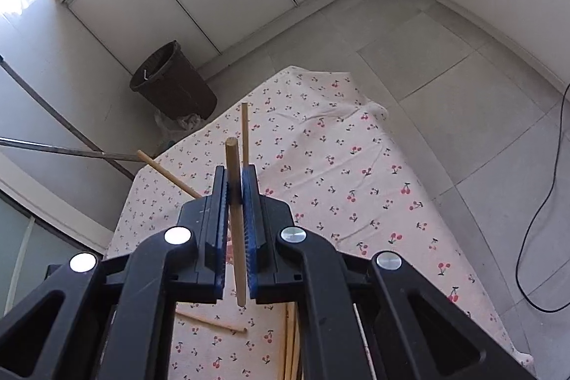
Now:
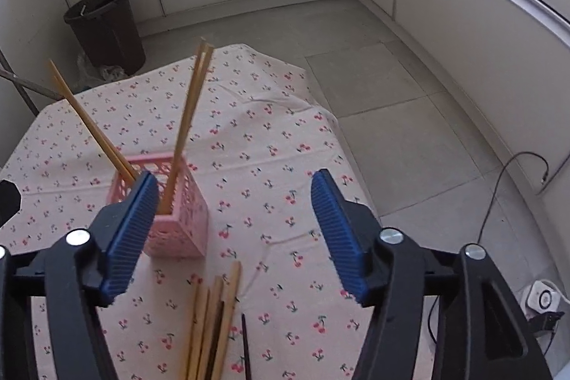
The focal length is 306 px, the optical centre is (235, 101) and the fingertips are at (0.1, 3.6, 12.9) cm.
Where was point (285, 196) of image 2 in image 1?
[347, 196]
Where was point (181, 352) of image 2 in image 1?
[280, 343]
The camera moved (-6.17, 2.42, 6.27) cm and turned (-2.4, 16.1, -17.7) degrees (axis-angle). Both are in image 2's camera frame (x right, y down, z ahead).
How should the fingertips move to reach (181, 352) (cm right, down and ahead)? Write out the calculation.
In image 1: (280, 343)
Lens distortion: too large to triangulate
Estimated depth ≈ 22.2 cm
Right of the camera ≈ -5.3 cm
Down from the camera ≈ 24.7 cm
Offset = (right, down, depth) − fingertips = (-5.3, 24.7, 22.2) − (0.1, 3.6, 12.9) = (-5.4, 21.1, 9.3) cm
Between the fingers? no
